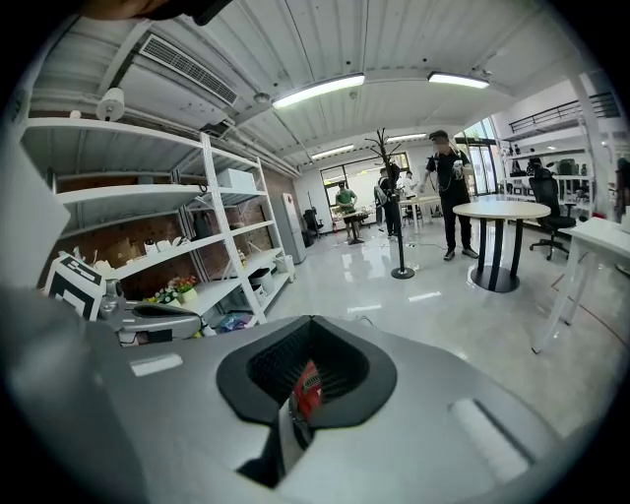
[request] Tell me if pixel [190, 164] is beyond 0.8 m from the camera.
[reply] Yes.
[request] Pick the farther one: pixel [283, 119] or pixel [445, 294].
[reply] Pixel [283, 119].
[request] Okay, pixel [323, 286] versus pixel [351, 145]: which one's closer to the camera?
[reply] Pixel [323, 286].
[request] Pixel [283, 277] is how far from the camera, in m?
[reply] 2.11 m.
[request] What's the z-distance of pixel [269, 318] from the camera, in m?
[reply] 1.50 m.
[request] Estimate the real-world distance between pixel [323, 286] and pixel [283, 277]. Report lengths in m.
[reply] 0.62 m.
